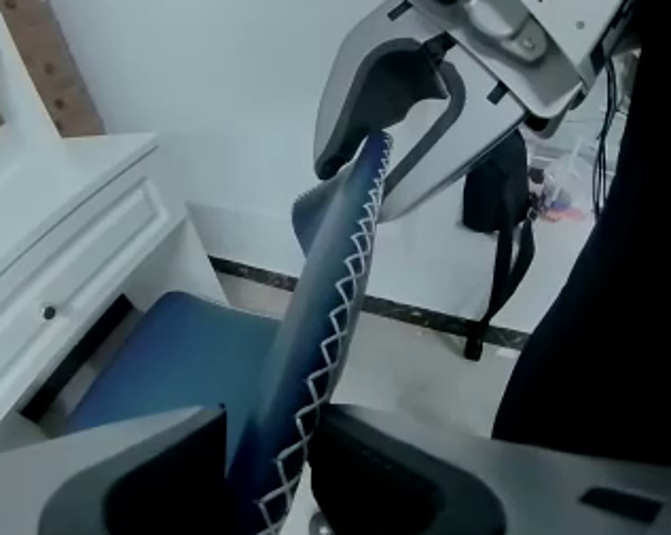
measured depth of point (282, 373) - 4.3 in.
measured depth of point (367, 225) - 5.6 in.
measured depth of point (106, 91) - 30.5 in.
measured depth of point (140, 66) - 27.0 in.
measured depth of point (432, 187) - 6.3 in.
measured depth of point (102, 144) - 17.6 in.
